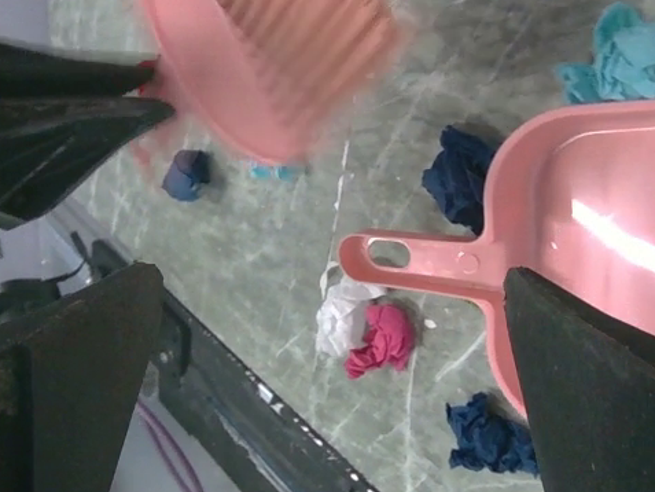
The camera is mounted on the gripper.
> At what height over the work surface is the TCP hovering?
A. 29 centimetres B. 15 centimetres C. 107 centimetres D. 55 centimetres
B
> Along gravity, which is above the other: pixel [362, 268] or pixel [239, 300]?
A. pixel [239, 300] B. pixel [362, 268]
B
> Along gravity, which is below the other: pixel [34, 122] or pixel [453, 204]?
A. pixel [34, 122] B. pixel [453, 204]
B
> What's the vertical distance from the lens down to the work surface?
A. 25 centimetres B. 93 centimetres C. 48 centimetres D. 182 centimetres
A
